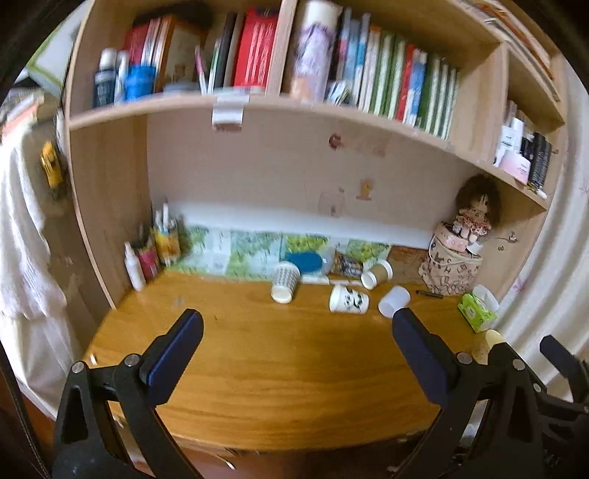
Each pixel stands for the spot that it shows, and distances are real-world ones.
Input: Length of the straight line joining the spot at pixel <392, 306> and the spot at pixel <271, 269>?
Output: ~365mm.
Input: How much further from the lens than the spot at pixel <103, 228> is the spot at pixel <271, 269>?
Output: ~305mm.
Input: Work out how far the spot at pixel <285, 247> is from the camera's viewpoint.
Output: ~700mm.
Input: What's the length of the vector from the spot at pixel <103, 228> to the spot at pixel <321, 242>?
Output: ~606mm.
Input: Tell me the distance from the viewpoint to the spot at pixel <392, 306>.
Output: ~537mm.
